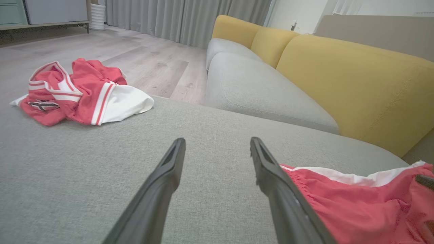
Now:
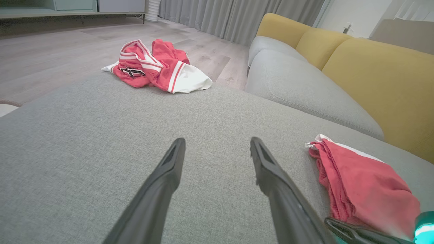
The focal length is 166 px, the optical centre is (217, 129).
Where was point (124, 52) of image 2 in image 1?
[34, 80]
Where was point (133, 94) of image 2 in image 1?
[43, 136]
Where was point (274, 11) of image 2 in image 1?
[226, 12]
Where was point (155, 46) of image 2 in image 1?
[75, 68]
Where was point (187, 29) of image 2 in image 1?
[139, 36]
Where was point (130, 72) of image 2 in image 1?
[40, 106]
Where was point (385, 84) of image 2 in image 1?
[332, 77]
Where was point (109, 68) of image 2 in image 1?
[17, 102]
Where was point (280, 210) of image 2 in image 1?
on the gripper
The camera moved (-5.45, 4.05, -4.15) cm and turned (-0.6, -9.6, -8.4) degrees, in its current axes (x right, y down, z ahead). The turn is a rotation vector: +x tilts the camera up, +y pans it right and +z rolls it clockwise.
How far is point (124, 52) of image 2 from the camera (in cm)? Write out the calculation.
Match in image 1: (34, 80)
Lens distortion: too large to triangulate
Depth by eye ~ 37.9 cm
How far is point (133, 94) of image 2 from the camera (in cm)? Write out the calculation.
Match in image 1: (43, 136)
Lens distortion: too large to triangulate
Depth by eye ~ 31.8 cm
